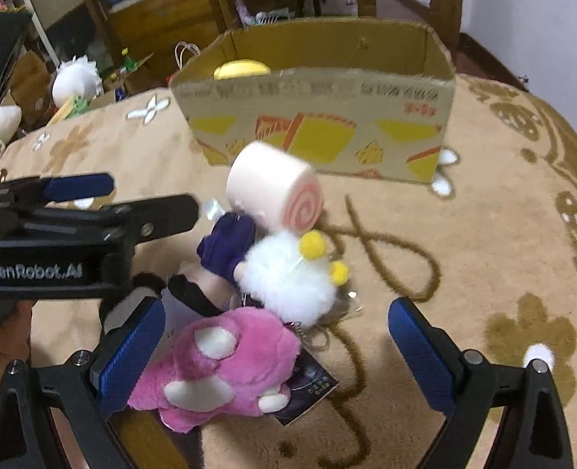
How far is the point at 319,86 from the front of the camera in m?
0.178

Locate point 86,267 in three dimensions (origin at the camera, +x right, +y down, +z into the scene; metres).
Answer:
(-0.063, 0.011, 0.069)

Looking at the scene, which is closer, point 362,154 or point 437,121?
point 437,121

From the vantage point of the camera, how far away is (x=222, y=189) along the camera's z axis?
0.273 metres

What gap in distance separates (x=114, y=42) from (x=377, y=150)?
1.655 metres

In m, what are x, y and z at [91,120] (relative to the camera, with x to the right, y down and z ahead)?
(-0.427, -0.243, 0.449)

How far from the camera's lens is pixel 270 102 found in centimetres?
20.2

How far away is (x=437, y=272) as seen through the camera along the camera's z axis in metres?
0.190

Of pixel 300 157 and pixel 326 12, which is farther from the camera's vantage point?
pixel 326 12

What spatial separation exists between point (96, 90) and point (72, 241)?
1.205 m

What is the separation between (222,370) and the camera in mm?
120

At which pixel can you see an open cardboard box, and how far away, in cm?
(323, 112), 19.8 cm

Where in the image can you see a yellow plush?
[242, 69]

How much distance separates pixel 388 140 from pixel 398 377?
7.07 inches

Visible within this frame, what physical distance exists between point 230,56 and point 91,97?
968 millimetres

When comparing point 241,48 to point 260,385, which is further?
point 241,48

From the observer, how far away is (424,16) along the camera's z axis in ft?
4.278

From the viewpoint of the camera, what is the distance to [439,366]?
0.070 m

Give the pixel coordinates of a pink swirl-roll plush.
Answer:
(276,188)

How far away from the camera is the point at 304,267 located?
0.154m
